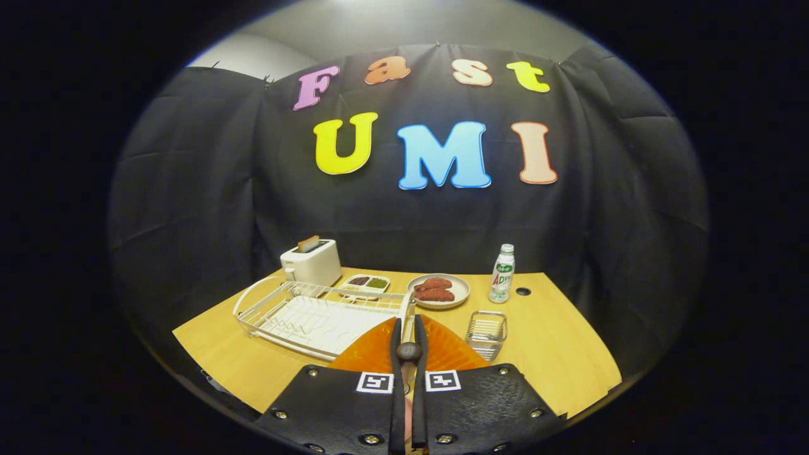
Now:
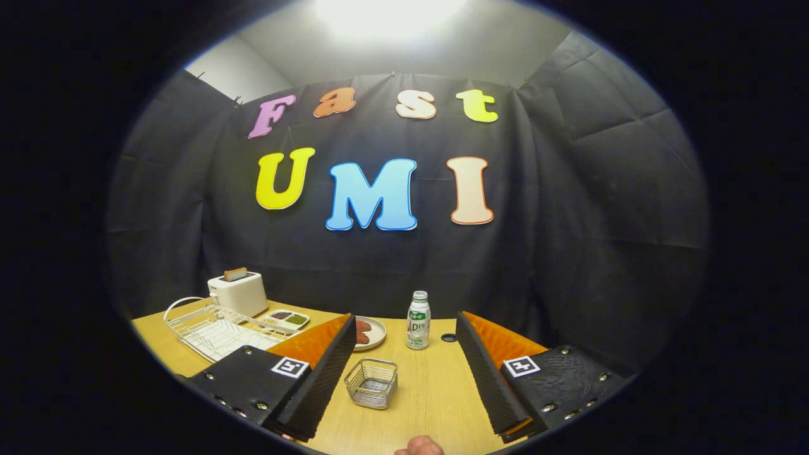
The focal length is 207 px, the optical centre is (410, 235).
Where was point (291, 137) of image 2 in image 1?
[345, 104]
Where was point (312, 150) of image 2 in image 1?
[374, 115]
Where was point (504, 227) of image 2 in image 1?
[565, 188]
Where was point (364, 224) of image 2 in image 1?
[439, 182]
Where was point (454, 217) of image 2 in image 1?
[522, 177]
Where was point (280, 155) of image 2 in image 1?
[338, 122]
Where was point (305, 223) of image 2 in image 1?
[375, 185]
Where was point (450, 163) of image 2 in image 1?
[514, 127]
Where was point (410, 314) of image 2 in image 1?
[497, 267]
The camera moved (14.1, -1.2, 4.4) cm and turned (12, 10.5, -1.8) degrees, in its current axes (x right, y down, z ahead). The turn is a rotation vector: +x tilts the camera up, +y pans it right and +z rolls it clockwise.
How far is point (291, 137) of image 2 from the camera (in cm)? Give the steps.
Same point in image 1: (345, 104)
Lens distortion: too large to triangulate
Estimated depth ~ 74.0 cm
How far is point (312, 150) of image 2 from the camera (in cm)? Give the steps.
Same point in image 1: (374, 115)
Lens distortion: too large to triangulate
Estimated depth ~ 73.9 cm
